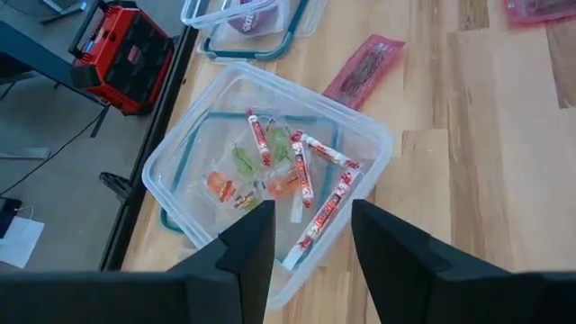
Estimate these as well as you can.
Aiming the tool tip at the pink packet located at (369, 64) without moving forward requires 89 millimeters right and 48 millimeters up.
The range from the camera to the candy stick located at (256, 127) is 372 millimeters.
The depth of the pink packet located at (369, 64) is 368 millimeters.
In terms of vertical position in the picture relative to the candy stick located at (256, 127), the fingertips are further down.
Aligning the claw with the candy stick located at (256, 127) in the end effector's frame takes 53 millimeters left and 29 millimeters down.
